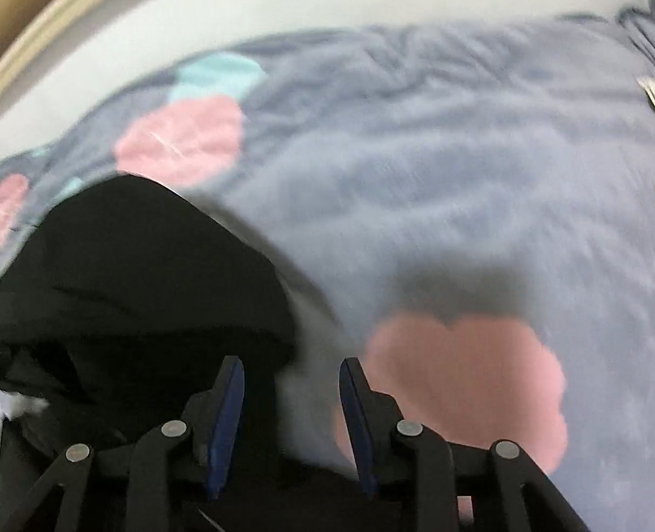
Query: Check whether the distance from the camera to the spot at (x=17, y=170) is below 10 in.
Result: Nope.
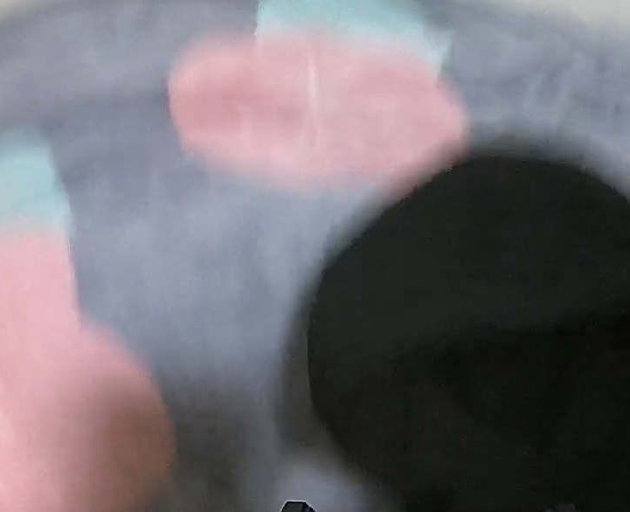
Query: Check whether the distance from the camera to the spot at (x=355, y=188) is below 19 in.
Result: Yep.
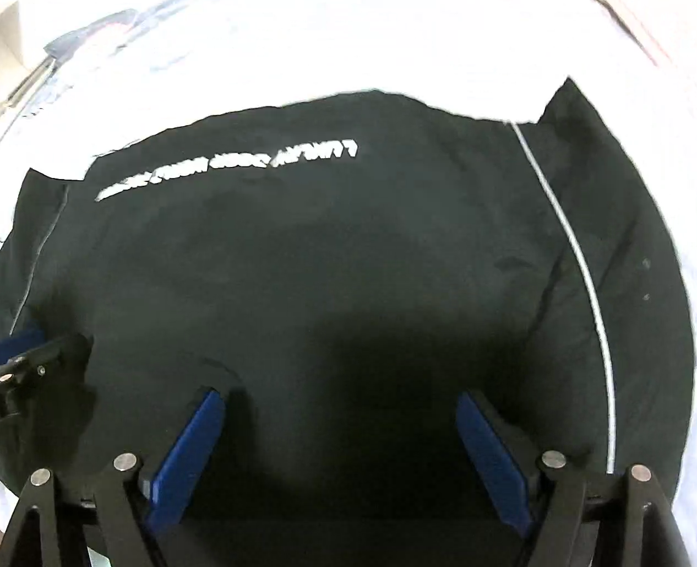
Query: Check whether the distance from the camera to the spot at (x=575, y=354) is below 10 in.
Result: Yep.
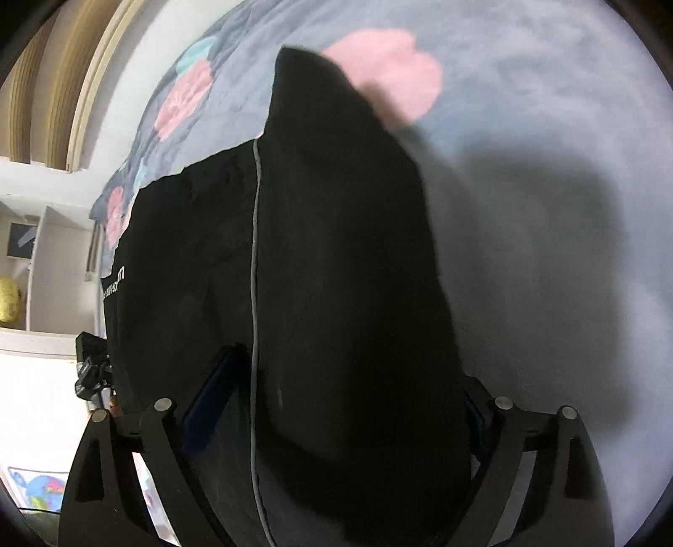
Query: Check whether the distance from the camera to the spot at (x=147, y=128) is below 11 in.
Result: Nope.
